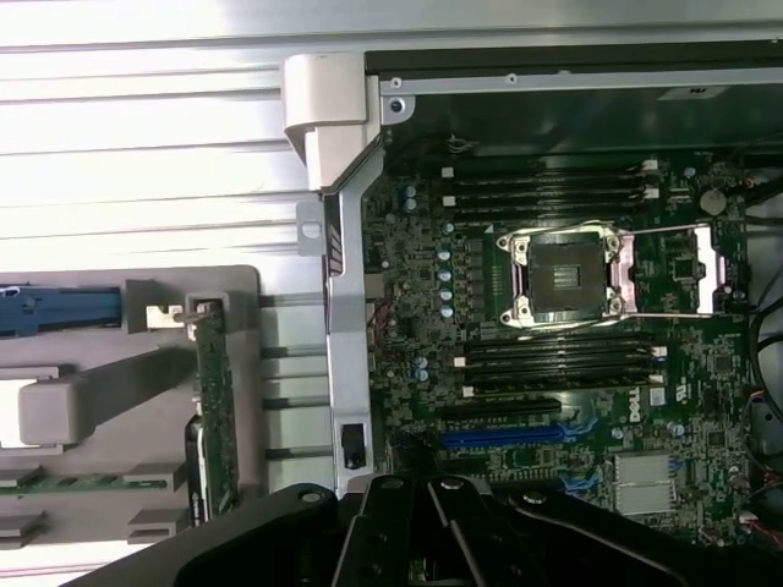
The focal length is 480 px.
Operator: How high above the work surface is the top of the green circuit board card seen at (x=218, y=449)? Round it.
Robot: ~0.08 m
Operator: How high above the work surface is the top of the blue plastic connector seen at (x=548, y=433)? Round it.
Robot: ~0.03 m
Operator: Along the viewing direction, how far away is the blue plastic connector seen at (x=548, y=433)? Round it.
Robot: ~0.36 m
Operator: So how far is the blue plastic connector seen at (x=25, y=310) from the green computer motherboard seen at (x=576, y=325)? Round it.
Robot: ~0.34 m
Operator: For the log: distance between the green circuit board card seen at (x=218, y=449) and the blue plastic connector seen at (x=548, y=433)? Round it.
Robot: ~0.23 m
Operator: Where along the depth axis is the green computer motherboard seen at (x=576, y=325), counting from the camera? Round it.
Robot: ~0.36 m
